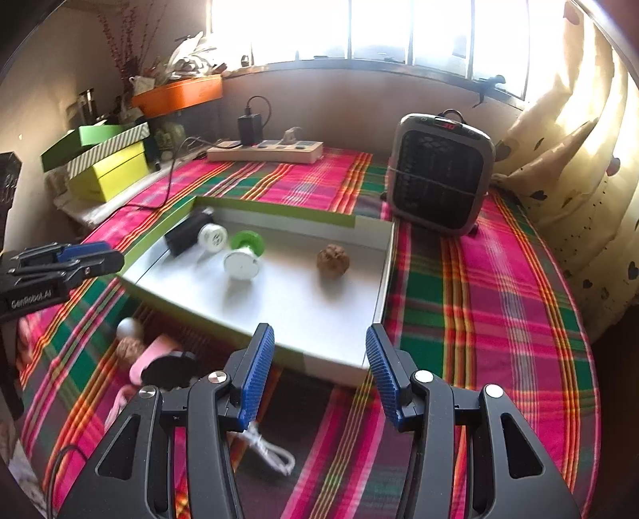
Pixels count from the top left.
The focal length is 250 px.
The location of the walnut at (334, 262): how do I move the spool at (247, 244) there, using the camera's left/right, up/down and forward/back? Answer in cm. right: 7.8 / down: 1.7 / back: 1.2
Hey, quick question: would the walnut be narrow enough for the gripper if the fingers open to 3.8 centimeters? Yes
